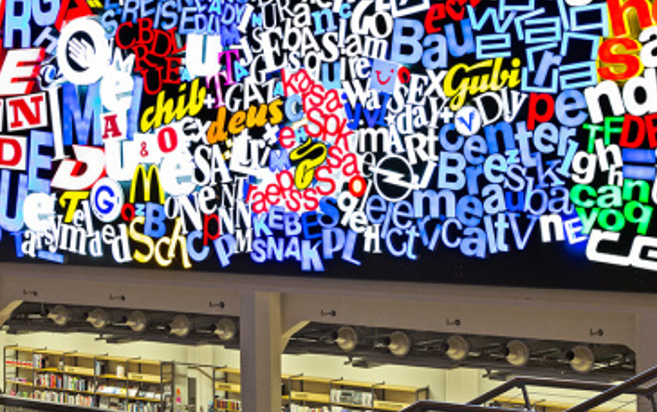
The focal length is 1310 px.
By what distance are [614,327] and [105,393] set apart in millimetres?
7891

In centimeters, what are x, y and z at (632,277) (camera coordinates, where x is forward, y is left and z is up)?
(1093, -256, -60)

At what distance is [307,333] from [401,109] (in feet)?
11.0

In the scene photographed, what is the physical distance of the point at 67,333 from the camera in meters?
16.3

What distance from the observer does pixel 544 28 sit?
444 inches

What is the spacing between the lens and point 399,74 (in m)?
12.1

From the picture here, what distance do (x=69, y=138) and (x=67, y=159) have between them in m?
0.25

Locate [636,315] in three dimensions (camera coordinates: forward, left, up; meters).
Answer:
(11.11, -2.63, -0.93)

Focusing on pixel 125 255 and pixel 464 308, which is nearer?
pixel 464 308

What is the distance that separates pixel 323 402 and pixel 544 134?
5200mm

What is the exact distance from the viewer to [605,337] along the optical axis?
11.5 m

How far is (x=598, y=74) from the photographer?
36.1 feet

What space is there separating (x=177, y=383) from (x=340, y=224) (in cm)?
492

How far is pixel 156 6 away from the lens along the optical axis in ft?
45.6

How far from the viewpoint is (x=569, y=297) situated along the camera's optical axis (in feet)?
37.4

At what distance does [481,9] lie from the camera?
11.6 metres

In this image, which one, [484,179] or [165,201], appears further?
[165,201]

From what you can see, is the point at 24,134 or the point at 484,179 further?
the point at 24,134

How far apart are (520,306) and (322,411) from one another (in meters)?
4.04

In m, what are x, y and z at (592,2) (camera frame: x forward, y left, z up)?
(11.05, -2.25, 1.73)

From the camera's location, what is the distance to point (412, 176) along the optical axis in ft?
39.6
